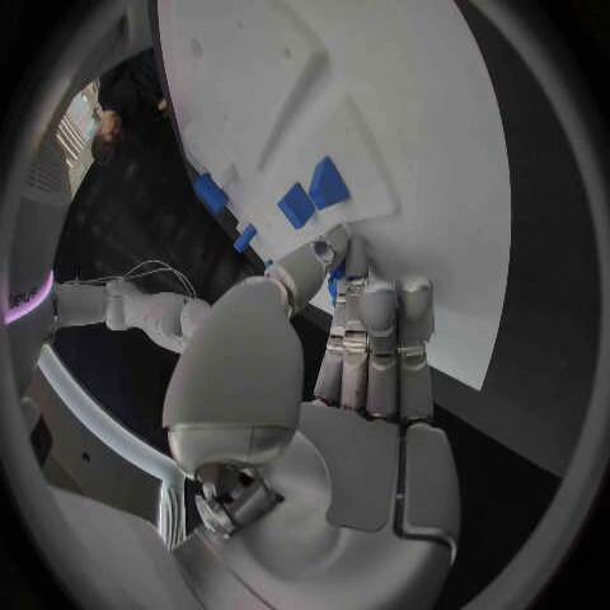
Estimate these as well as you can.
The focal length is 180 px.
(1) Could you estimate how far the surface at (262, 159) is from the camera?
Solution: 4.5 inches.
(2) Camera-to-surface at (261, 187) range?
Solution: 6.2 inches.
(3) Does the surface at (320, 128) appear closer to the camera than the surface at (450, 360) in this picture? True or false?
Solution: True.
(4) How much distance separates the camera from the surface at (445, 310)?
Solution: 3.9 inches.
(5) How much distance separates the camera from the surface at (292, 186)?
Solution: 4.2 inches.
